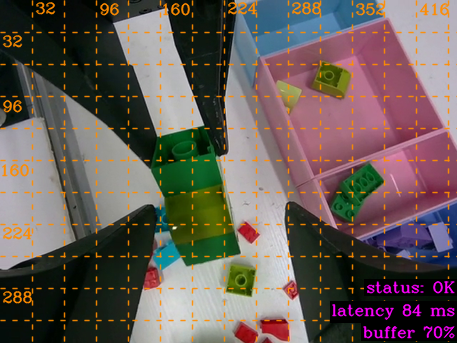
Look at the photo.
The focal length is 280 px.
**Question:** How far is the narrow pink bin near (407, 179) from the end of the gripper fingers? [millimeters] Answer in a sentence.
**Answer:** That's about 324 mm.

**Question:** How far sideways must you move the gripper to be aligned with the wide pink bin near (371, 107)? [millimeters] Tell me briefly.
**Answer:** Just about 201 mm to the right.

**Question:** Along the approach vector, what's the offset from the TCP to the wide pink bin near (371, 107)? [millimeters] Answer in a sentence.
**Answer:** That'd be 235 mm.

